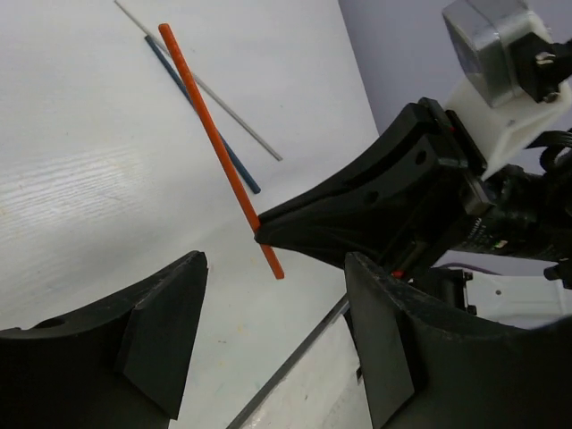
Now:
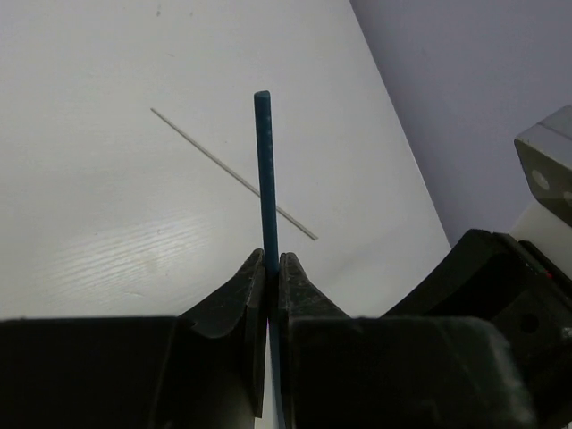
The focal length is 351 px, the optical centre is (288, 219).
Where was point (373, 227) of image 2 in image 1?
[329, 154]
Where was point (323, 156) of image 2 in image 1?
[287, 80]
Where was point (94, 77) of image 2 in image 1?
out of view
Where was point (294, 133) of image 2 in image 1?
[259, 52]
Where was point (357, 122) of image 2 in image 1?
[317, 50]
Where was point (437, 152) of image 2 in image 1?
[386, 89]
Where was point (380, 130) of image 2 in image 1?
[337, 61]
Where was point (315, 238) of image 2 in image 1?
[280, 159]
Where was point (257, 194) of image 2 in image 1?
[227, 110]
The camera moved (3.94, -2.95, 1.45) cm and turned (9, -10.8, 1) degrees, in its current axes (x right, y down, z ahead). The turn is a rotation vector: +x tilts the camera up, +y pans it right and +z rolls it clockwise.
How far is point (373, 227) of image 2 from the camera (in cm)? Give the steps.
In image 1: (329, 154)
Lens distortion: small
With the camera's turn undone = (329, 154) rotated by (-9, 10.8, -1) degrees = (397, 207)
Shift in x = 397 − 373 = 24 px
Pixels from centre = 397 − 288 = 109 px
Depth = (focal length × move right − pixels from centre × move ahead) / shift = (351 × 3.94 − 109 × 1.45) / 24 = (1382.94 − 158.05) / 24 = 1224.89 / 24 = 51.0 cm
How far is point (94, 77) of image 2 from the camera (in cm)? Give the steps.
In image 1: out of view, so can't triangulate
Depth ≈ 30.6 cm
